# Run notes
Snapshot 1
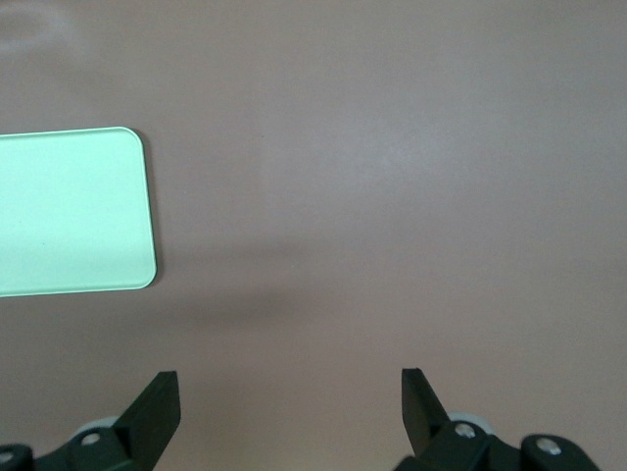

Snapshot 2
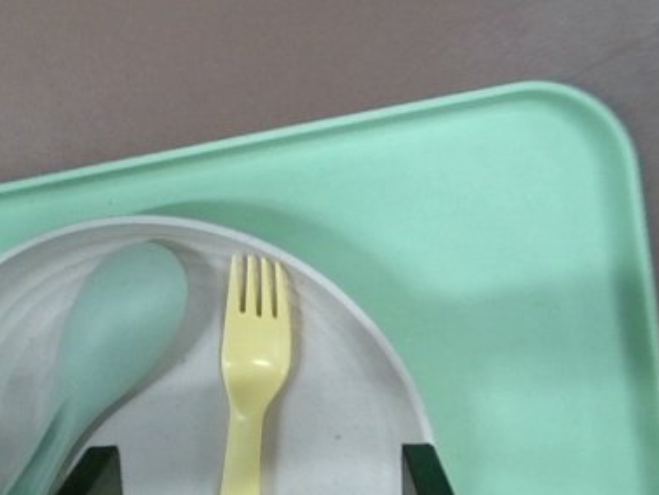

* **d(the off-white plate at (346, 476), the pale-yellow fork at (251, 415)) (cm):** 4.4
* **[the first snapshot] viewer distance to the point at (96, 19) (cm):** 59.6
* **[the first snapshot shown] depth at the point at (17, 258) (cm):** 63.5
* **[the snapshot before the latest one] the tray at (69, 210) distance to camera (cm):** 62.5
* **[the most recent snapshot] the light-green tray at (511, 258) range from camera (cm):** 24.2
